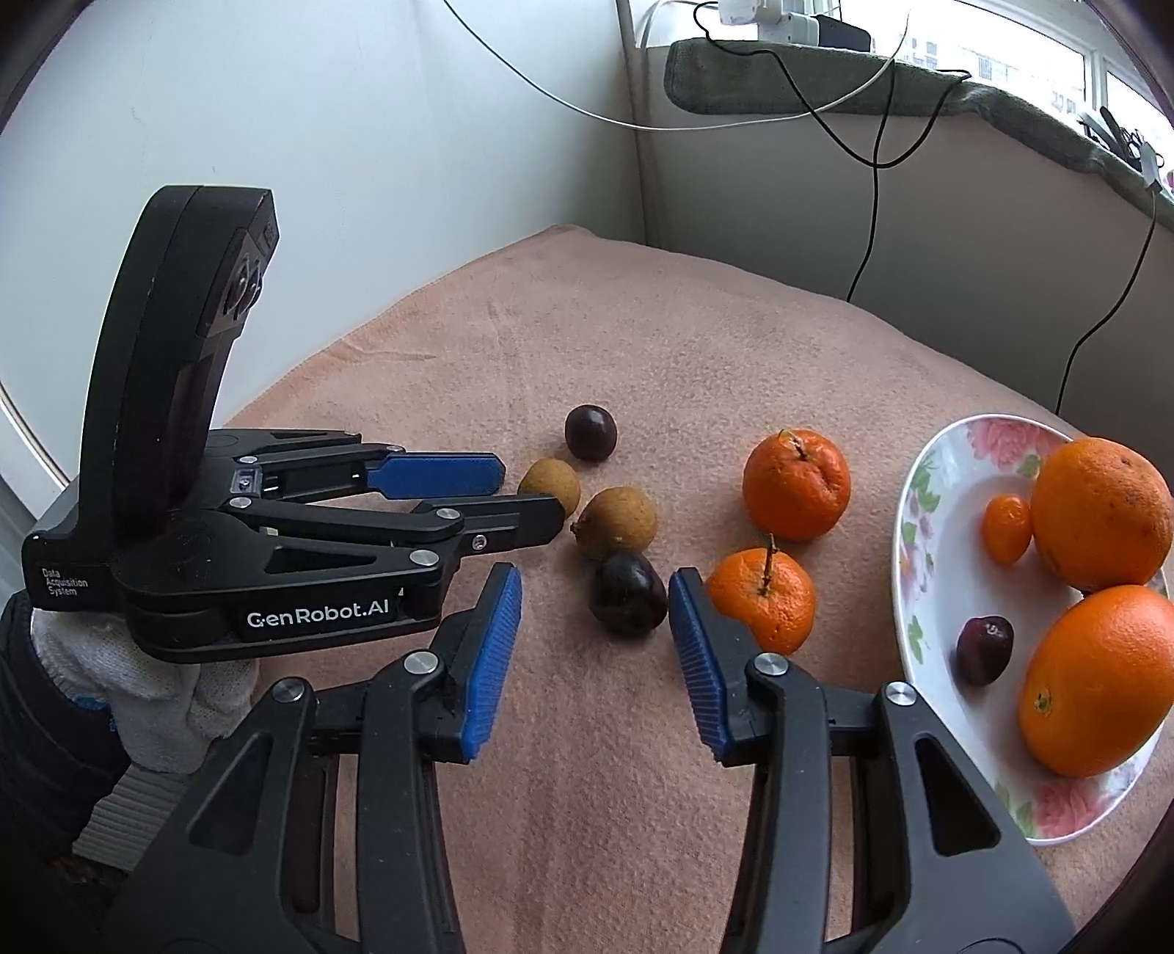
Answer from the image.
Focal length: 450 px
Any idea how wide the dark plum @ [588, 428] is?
My estimate is 2.3 centimetres.
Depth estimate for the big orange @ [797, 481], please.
It's 14.2 centimetres away.
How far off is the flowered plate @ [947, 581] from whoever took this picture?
It's roughly 12.0 centimetres from the lens.
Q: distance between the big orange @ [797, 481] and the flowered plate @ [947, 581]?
It comes to 7.2 centimetres.
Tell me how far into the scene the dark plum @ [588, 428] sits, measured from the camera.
Around 19.2 centimetres.
